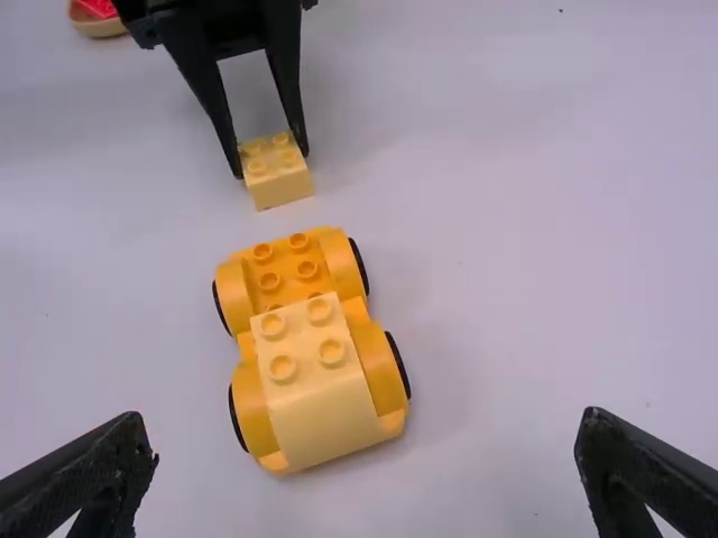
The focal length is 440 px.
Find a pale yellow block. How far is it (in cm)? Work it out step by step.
Position in the image: (320, 387)
Endpoints: (291, 305), (340, 454)
Size in pixels = sqrt((340 - 291)^2 + (454 - 305)^2) = 157 px
Actual size ≈ 5.2 cm
Distance = focal length * actual size / size in pixels = 440 * 5.2 / 157 = 14.6 cm
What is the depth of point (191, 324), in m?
0.198
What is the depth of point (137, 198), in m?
0.249
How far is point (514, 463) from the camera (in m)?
0.153
